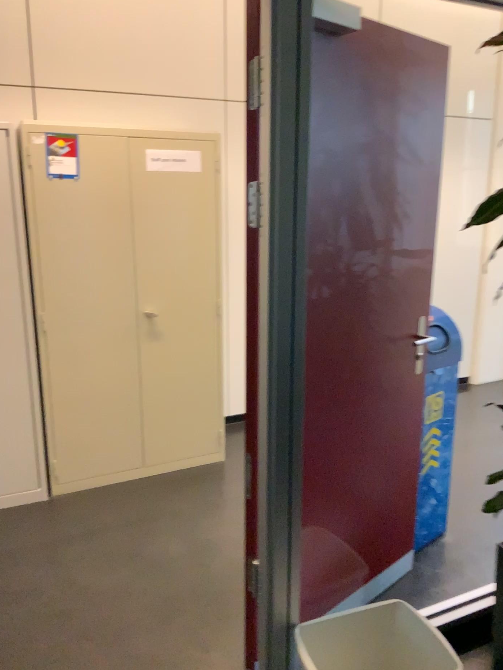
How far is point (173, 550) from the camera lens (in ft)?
8.59

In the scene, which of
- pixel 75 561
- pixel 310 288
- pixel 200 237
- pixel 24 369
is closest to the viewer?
pixel 310 288

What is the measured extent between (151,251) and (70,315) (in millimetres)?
535

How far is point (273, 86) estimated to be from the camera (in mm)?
1399

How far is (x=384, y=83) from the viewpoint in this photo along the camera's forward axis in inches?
72.0

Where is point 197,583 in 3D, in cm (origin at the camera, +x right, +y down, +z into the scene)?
(-22, 103, 241)

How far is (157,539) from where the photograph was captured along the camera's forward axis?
2.70 m

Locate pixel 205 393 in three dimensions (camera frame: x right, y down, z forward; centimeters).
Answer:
(-27, 35, 339)

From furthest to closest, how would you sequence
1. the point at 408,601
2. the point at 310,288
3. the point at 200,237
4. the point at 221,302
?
the point at 221,302 > the point at 200,237 > the point at 408,601 > the point at 310,288

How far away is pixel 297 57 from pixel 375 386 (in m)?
1.16

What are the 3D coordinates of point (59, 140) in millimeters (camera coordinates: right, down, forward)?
(-915, -929, 2742)

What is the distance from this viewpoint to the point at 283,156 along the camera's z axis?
4.72 feet

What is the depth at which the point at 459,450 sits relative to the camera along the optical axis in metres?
3.72

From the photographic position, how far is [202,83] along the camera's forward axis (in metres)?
3.45

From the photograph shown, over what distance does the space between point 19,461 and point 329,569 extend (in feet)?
5.71

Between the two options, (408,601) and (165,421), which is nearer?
(408,601)

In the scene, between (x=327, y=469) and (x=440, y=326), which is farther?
(x=440, y=326)

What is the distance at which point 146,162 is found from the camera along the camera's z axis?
2.92 metres

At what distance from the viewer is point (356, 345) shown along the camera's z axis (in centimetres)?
199

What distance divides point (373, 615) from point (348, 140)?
150cm

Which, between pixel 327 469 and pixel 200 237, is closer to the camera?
pixel 327 469

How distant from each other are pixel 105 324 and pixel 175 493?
981mm

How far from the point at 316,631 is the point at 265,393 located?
29.6 inches
